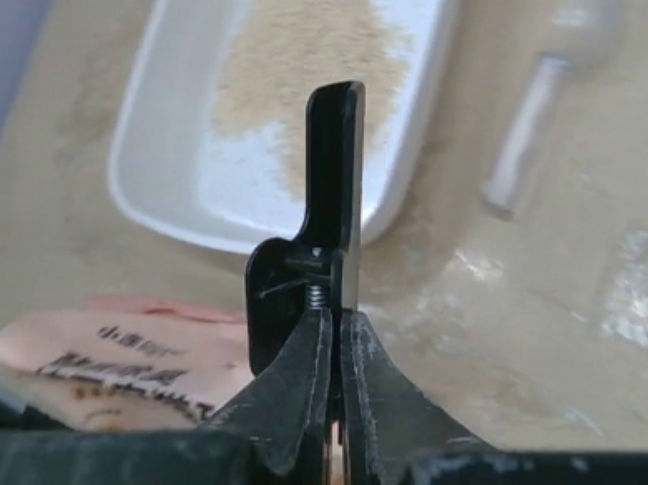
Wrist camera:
Looking at this photo, is the spot at (x=102, y=367) or the scoop near (x=522, y=140) farther from where the picture was taken?

The scoop near (x=522, y=140)

At what distance from the camera does the spot at (x=429, y=50) appear?

45.3 cm

What's the spatial distance between the scoop near (x=522, y=140) and the spot at (x=424, y=122)?

7.5 cm

Depth estimate for the spot at (x=334, y=248), please.

15.6 cm

How far is the spot at (x=489, y=319) from where the picture was taken?

46.4 cm

does the camera sit more than 100 cm from the spot at (x=492, y=437)

No

Any idea how far the spot at (x=334, y=248) is from the spot at (x=102, y=367)?

29.1 cm

